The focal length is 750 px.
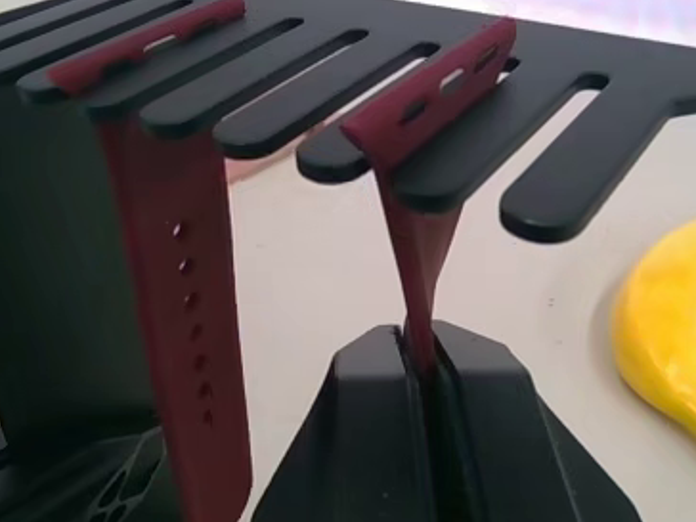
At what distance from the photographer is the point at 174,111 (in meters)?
0.08

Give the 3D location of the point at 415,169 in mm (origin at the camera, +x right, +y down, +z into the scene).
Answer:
(6, -8, 66)

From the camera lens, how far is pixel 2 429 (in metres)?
0.15

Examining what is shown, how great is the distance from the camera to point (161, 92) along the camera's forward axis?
0.09 metres

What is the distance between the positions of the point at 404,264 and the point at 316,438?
19 mm

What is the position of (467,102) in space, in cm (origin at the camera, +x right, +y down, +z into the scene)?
(1.2, -1.5, 7.3)

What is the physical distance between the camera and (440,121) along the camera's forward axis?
70 mm

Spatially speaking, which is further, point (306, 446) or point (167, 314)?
point (167, 314)

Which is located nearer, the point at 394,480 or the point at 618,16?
the point at 394,480

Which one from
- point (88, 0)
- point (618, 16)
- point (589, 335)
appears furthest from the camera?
point (618, 16)

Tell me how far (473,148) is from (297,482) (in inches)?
1.34

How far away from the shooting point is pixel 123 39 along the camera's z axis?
0.09 metres

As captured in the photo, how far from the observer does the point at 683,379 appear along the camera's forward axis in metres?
0.28

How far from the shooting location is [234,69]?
0.08 m

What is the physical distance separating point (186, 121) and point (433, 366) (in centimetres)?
3.6

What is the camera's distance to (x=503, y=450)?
0.221 ft

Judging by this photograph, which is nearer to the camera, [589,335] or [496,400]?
[496,400]

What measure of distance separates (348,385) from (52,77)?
47 mm

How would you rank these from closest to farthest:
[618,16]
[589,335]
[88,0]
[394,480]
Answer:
[394,480] → [88,0] → [589,335] → [618,16]

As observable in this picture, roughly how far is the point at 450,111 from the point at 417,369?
2.8cm

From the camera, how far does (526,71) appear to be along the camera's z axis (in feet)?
0.26

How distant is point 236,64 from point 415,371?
1.54 inches

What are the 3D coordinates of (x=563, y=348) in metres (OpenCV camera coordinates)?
(0.091, 0.038, 0.322)
